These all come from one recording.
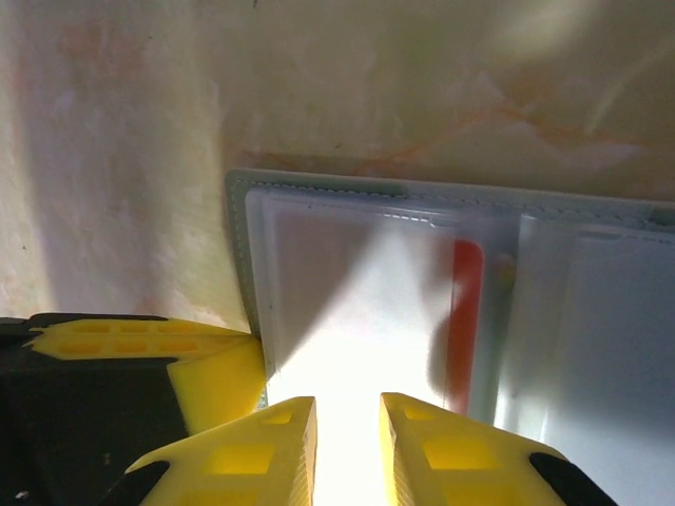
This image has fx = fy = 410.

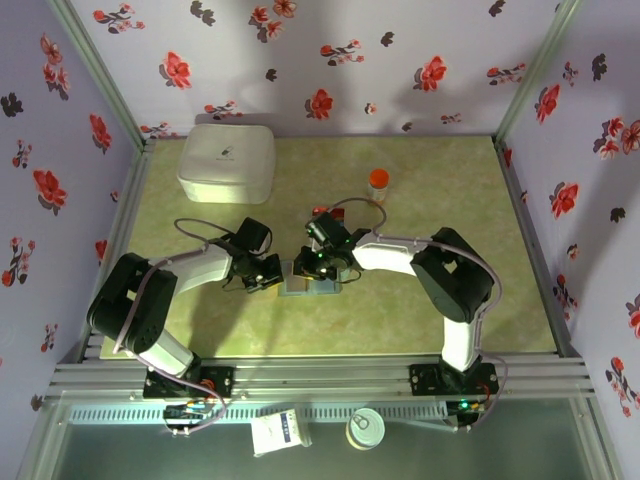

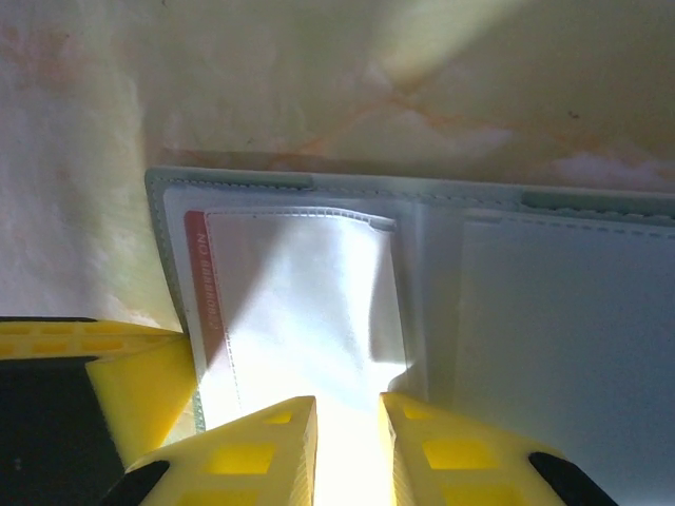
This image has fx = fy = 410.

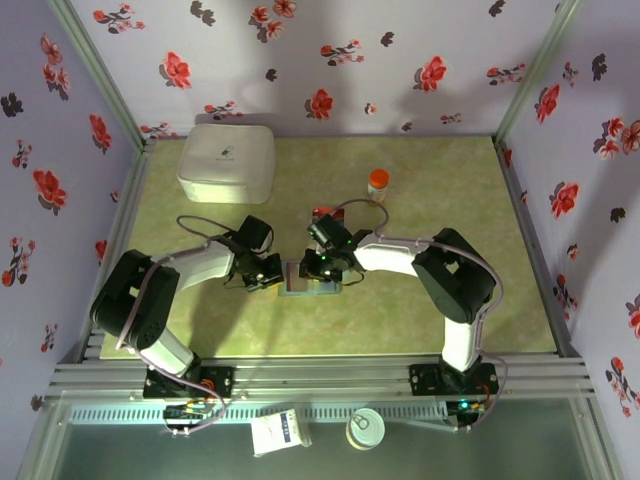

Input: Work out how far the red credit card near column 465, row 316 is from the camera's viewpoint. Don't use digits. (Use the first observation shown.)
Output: Three inches.
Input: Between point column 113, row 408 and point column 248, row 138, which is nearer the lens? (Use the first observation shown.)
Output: Point column 113, row 408.
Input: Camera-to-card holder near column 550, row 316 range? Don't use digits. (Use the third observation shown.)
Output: Three inches.
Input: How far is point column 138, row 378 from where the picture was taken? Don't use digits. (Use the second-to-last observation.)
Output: Four inches.
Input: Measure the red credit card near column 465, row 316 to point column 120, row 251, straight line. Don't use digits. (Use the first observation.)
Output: Seven inches.
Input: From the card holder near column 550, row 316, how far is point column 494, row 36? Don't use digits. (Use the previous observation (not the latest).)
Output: Two inches.
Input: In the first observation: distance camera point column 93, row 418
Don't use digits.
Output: Four inches.
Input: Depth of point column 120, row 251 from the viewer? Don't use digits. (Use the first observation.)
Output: Eight inches.
